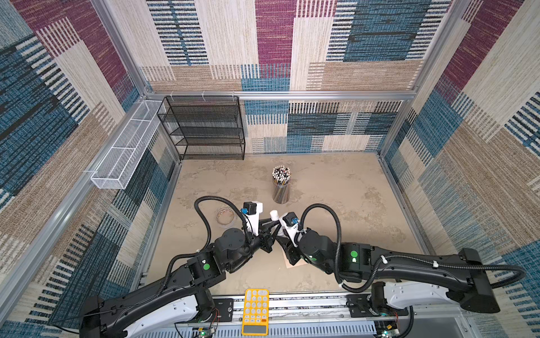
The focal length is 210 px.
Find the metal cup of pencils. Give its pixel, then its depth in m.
(281, 174), 0.890 m
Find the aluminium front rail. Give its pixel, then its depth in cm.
(329, 306), 76.7 cm
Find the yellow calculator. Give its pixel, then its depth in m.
(255, 318), 0.719 m
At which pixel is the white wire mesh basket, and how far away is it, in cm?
(113, 171), 71.3 cm
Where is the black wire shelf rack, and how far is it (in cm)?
(199, 128), 111.5 cm
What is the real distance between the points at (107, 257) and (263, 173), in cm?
72.4
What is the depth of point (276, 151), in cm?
125.0
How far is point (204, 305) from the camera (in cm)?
63.9
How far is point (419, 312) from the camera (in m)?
0.740
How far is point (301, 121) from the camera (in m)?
1.099
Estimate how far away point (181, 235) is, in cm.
94.9
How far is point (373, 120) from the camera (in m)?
1.098
